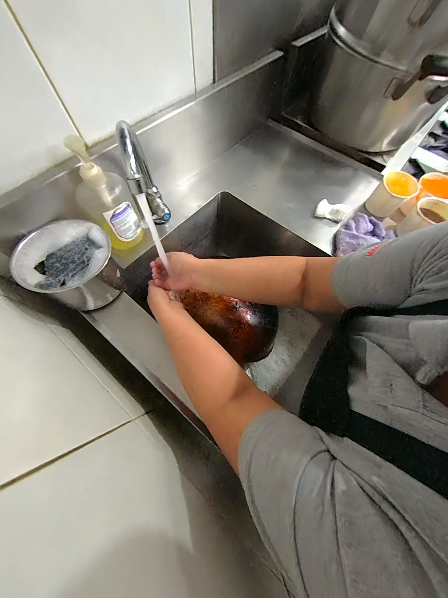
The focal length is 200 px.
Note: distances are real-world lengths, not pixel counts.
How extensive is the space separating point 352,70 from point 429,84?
172 millimetres

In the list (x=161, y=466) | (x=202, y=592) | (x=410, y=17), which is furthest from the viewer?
(x=410, y=17)

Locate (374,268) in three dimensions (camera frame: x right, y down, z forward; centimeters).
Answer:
(18.9, -3.8, 24.7)

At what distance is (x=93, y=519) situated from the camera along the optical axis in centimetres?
13.5

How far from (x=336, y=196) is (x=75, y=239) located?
2.231 feet

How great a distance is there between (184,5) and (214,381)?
65.6 cm

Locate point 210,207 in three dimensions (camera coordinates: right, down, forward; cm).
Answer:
(-3.9, -27.0, 57.5)

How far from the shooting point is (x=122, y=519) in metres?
0.150

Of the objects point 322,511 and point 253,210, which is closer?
point 322,511

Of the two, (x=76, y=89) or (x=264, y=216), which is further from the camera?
(x=264, y=216)

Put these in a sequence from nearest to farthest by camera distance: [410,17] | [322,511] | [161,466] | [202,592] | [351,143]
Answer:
[322,511]
[202,592]
[161,466]
[410,17]
[351,143]

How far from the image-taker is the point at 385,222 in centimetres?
54.9

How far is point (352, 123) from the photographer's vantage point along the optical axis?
1.927ft

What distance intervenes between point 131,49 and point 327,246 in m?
0.547

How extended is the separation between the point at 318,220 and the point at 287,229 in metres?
0.102

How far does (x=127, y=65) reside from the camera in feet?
1.149

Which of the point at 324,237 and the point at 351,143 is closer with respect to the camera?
the point at 324,237

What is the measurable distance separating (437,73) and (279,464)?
79.1 cm

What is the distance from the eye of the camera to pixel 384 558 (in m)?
0.105

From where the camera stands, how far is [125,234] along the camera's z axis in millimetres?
429

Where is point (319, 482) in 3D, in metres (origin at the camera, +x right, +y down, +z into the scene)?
(0.072, 0.139, 0.148)

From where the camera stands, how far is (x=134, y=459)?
0.750 ft

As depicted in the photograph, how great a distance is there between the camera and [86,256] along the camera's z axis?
0.346m
